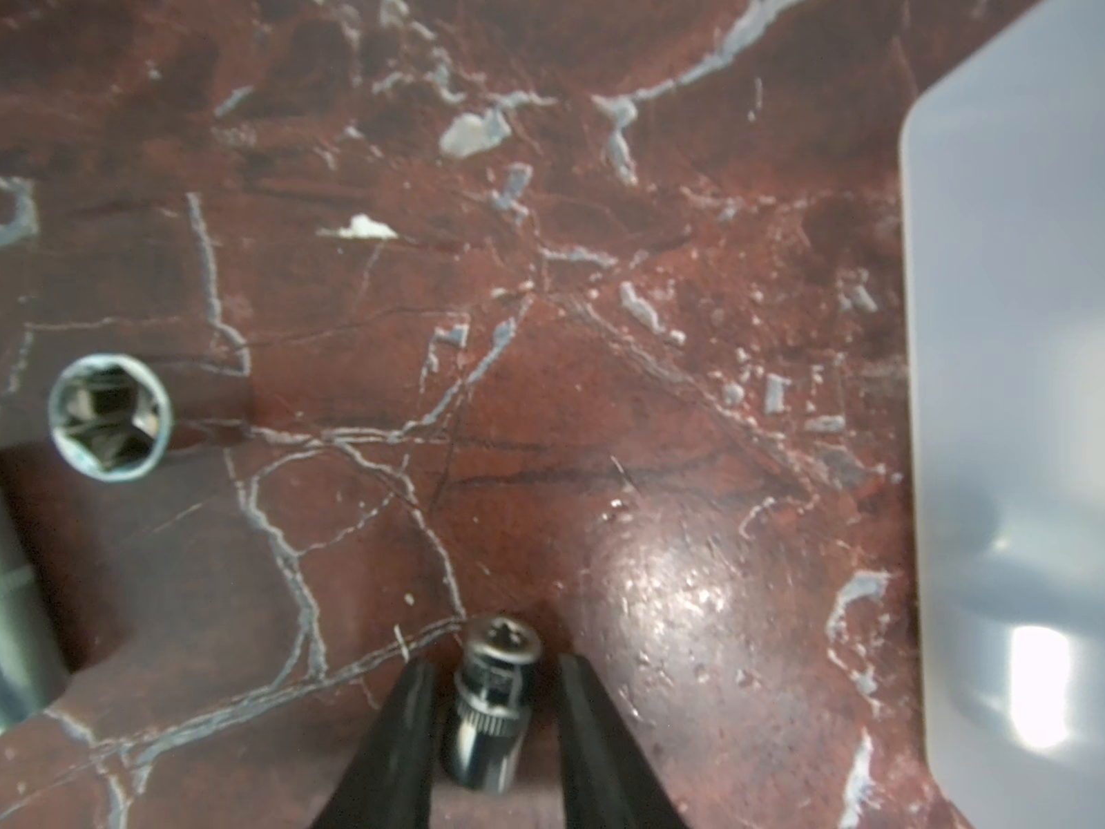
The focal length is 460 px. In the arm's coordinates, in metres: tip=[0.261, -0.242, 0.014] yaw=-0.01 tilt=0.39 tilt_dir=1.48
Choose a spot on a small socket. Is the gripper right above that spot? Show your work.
Small socket: pixel (489, 699)
Where the gripper would land: (494, 675)
Gap right in the picture ≈ -0.001 m
Gap up in the picture ≈ -0.001 m
Picture right, in the arm's axes = (cos(yaw), sin(yaw)) = (cos(-0.01), sin(-0.01)) = (1.000, -0.010)
Picture up, in the arm's axes = (-sin(yaw), cos(yaw)) = (0.010, 1.000)
Move = gap right × picture right + gap up × picture up = -0.001 × (1.000, -0.010) + (-0.001) × (0.010, 1.000) = (-0.001, -0.001) m
Goal = tip + move = (0.261, -0.242) + (-0.001, -0.001) = (0.260, -0.243) m
Length of the move = √((-0.001)² + (-0.001)²) = 0.001 m
Lined up (within 0.02 m)? 0.001 < 0.02, so yes
